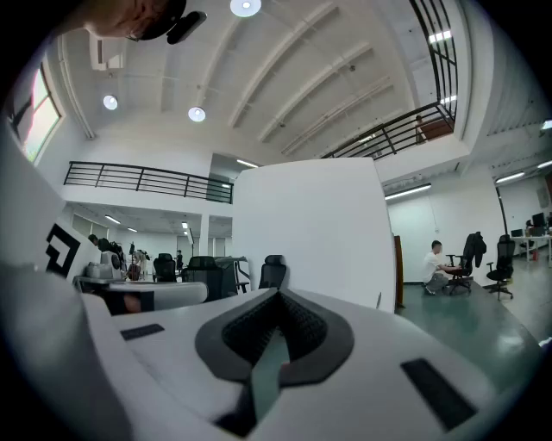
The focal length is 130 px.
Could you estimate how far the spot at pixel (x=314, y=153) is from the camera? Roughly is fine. 608 centimeters
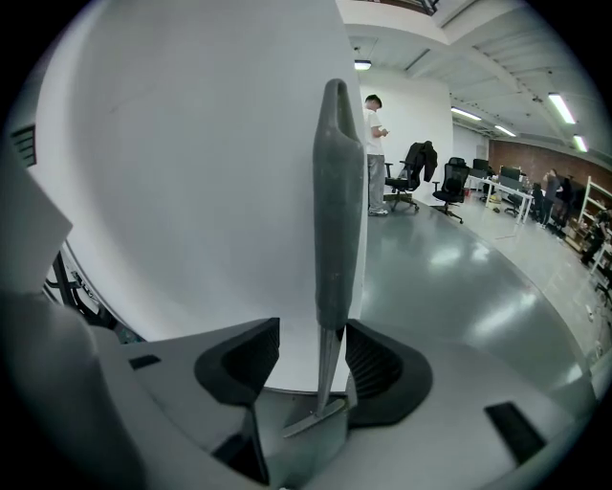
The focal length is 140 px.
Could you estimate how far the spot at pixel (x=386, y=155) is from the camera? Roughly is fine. 207 centimeters
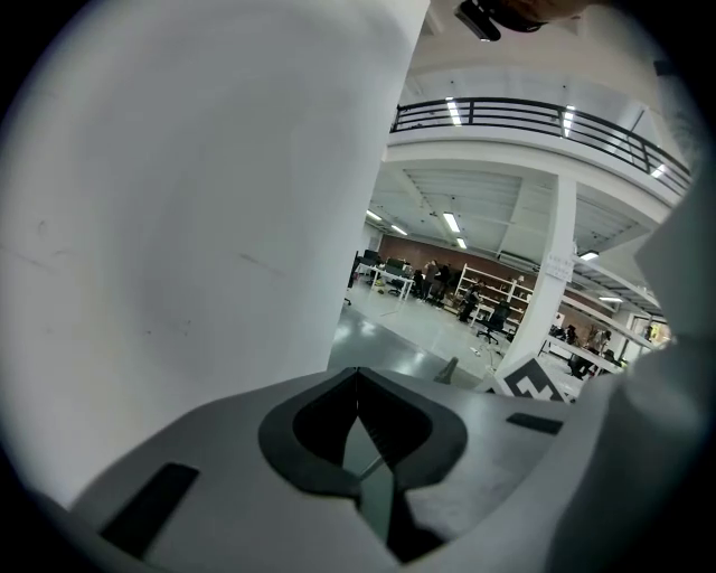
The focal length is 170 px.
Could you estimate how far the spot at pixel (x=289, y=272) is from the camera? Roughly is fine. 21 centimeters
